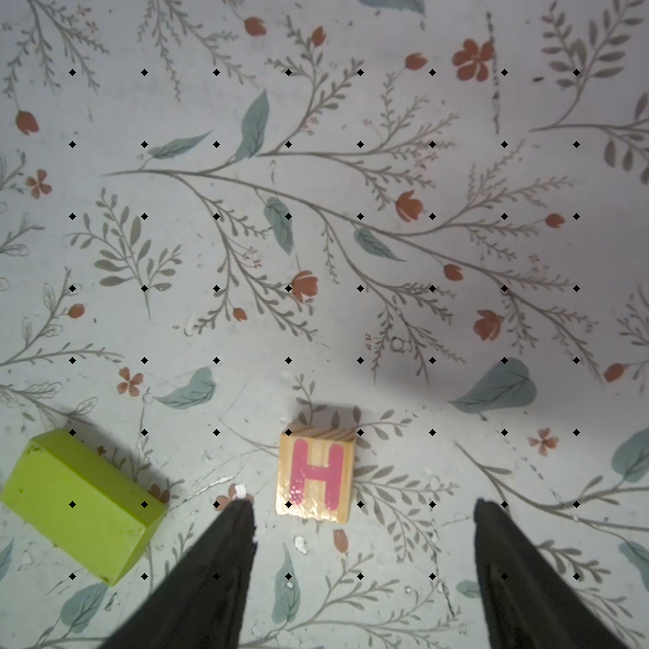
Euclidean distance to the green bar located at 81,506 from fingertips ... 0.13m
